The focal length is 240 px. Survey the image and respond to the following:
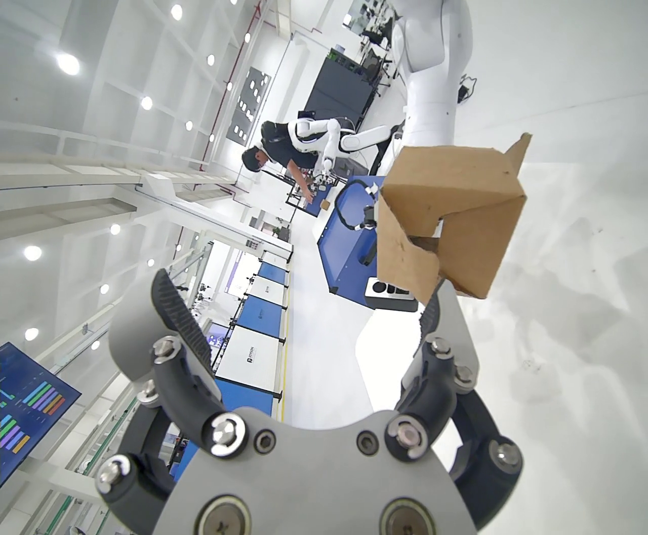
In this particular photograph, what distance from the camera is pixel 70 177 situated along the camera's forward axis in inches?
187.27

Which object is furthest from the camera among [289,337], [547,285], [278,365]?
[289,337]

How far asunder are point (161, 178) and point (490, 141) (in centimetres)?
846.3

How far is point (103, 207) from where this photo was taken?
6.467 metres

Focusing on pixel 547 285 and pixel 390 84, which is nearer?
pixel 547 285

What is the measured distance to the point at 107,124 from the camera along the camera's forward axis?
5.573 m

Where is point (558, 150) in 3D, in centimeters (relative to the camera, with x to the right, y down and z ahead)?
(116.7, -59.6, 107.1)

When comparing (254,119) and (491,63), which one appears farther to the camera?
(254,119)

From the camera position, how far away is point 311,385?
2784mm

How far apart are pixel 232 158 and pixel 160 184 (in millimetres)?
3127

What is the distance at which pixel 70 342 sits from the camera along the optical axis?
3.807m

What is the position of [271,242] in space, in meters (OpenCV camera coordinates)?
(-1.545, -1.084, 8.475)

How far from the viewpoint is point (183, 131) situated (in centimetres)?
802.2

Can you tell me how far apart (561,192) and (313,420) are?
8.631ft

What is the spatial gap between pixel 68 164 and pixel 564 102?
8.292 metres

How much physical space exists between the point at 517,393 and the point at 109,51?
805.5 centimetres

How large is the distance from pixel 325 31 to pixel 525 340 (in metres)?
10.657

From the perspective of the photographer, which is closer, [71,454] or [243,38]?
[71,454]

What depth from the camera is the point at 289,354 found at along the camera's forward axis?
13.771 ft

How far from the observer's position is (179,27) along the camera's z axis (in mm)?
5760

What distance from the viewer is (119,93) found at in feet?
17.716

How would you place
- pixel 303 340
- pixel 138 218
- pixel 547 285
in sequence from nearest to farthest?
pixel 547 285
pixel 303 340
pixel 138 218

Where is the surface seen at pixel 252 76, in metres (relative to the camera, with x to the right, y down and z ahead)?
(-2.265, -7.085, 8.376)
